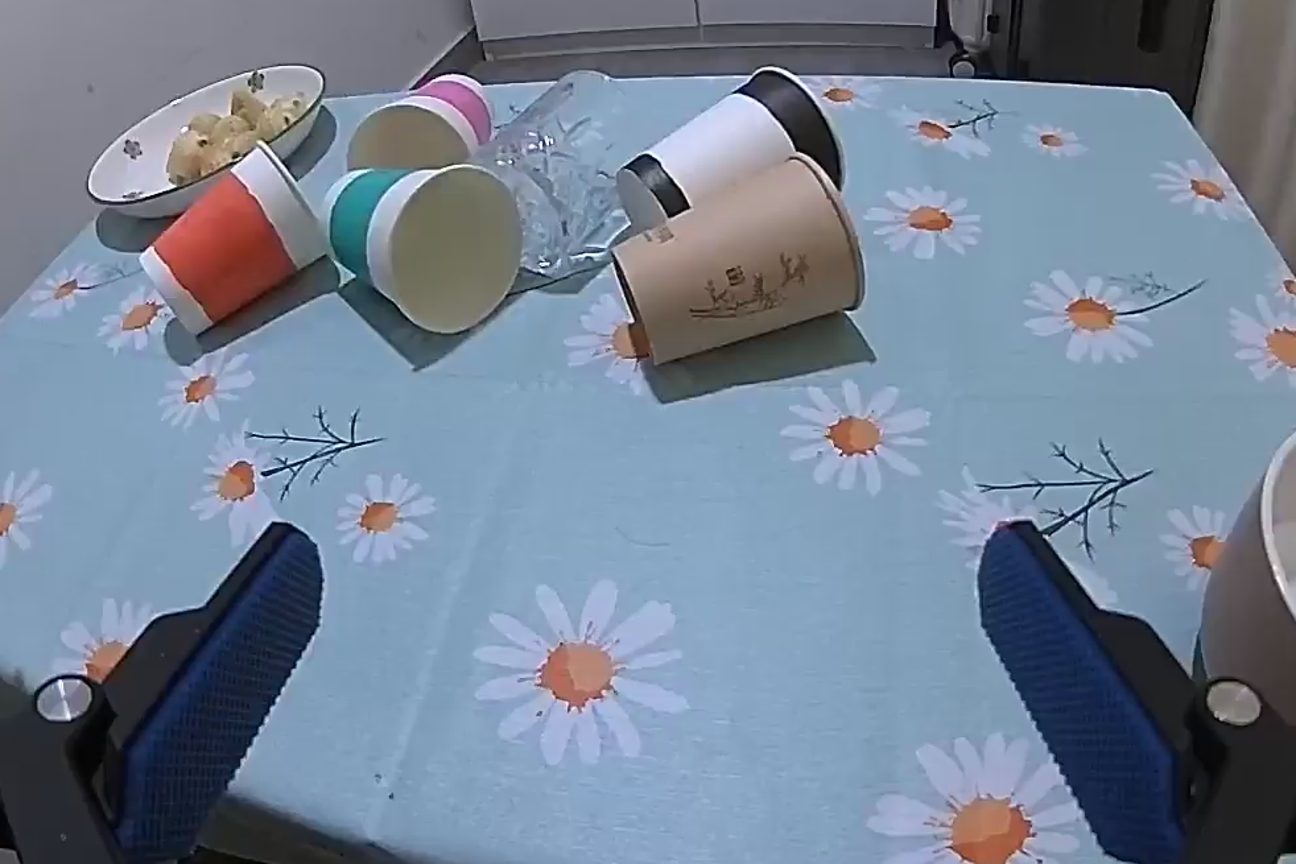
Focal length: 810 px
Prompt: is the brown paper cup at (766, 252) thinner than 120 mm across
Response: yes

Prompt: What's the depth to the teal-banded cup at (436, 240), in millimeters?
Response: 348

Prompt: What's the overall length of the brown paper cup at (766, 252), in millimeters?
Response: 91

